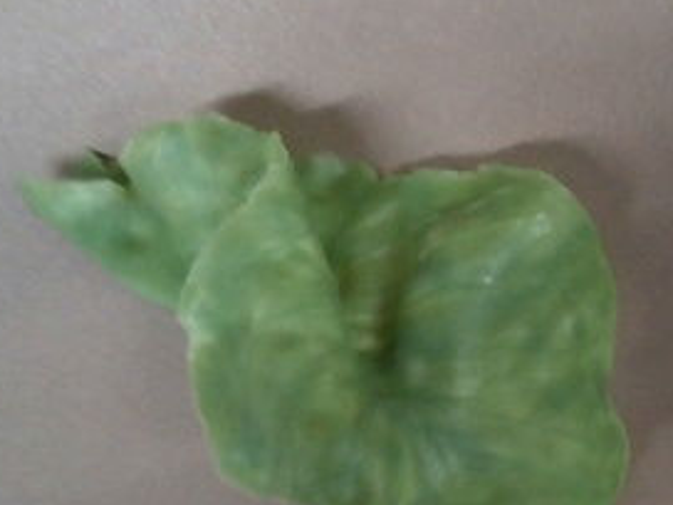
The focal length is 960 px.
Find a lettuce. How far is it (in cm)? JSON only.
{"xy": [399, 335], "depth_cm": 17.4}
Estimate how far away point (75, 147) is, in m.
0.193
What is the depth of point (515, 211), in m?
0.179
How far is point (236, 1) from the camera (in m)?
0.182
